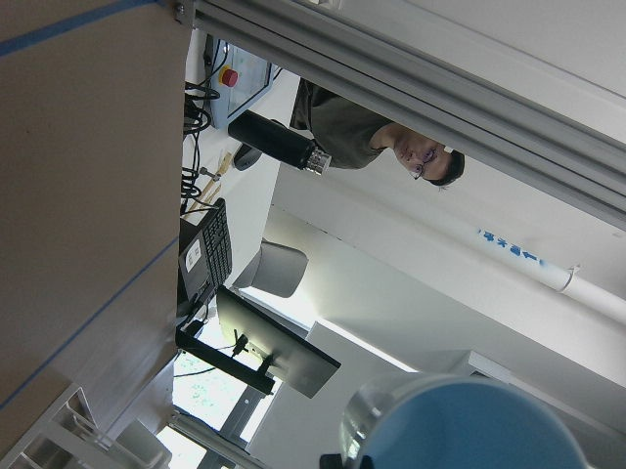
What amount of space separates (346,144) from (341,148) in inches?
1.12

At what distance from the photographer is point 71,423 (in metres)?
0.70

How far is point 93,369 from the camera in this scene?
27.37 inches

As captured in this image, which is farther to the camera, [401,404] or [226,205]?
[226,205]

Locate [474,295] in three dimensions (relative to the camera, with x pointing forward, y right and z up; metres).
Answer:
(2.347, 0.832, -0.302)

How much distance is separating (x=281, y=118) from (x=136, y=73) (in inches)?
33.02

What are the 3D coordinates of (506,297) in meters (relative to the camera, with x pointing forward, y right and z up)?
(2.381, 1.009, -0.317)

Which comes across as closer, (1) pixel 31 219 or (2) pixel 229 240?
(1) pixel 31 219

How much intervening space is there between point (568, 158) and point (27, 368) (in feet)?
2.01

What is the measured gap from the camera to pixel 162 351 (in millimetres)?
958

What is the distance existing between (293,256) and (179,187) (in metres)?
1.69

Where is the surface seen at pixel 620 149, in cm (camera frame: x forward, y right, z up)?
(37.8, 25.6, 7.4)

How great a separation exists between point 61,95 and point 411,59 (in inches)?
11.79

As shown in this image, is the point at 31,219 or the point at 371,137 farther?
the point at 371,137

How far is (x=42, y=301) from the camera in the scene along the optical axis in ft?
1.62

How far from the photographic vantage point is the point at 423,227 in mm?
2549

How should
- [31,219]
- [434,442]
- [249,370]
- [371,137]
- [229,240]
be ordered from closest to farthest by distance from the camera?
[434,442] < [31,219] < [249,370] < [229,240] < [371,137]

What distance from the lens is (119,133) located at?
0.48 meters

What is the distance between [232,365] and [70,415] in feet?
1.69

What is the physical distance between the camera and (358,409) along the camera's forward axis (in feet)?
0.68

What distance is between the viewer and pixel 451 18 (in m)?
2.13

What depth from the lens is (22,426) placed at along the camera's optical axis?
1.915 feet

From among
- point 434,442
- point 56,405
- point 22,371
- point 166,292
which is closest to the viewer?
point 434,442
